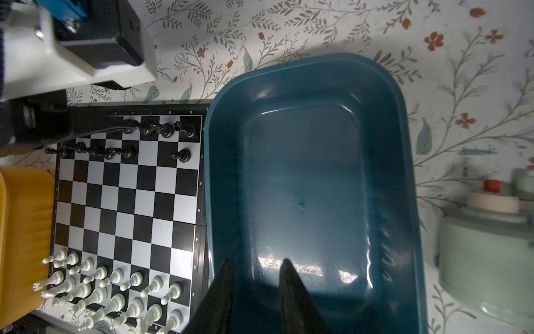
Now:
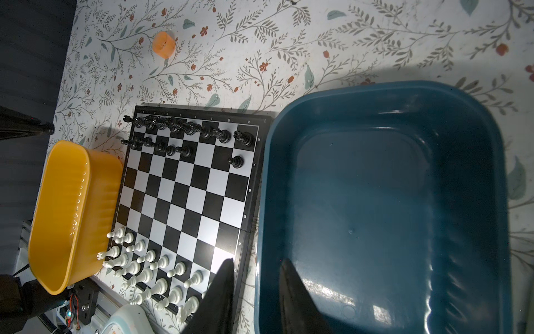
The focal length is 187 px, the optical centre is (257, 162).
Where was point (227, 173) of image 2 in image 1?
[175, 169]
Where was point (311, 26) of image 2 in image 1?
[244, 7]
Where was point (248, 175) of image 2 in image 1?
[197, 168]
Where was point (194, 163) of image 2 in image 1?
[138, 163]
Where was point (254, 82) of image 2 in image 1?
[193, 69]
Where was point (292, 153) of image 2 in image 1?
[239, 139]
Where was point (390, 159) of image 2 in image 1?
[327, 133]
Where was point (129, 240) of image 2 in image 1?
[73, 261]
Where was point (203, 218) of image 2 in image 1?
[155, 221]
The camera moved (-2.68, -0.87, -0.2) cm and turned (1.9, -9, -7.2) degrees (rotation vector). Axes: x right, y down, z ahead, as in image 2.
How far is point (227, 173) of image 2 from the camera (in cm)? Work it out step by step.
Match in image 1: (175, 169)
Lens distortion: small
Without the rotation = (175, 169) rotated by (-1.9, 9, 7.2) degrees = (207, 167)
Parallax in x = 207 - 227 = -20 px
Pixels from centre = 207 - 257 = -50 px
Depth = (focal length · move right - pixels from centre · move ahead) / parallax = (187 · (-2.68) - (-50) · (-0.2)) / (-20) = (-501.16 - 10) / (-20) = -511.16 / (-20) = 25.6 cm
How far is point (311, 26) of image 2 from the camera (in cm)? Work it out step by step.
Match in image 1: (244, 7)
Lens distortion: small, but non-square pixels can throw off triangulation
Depth by eye ≈ 24.6 cm
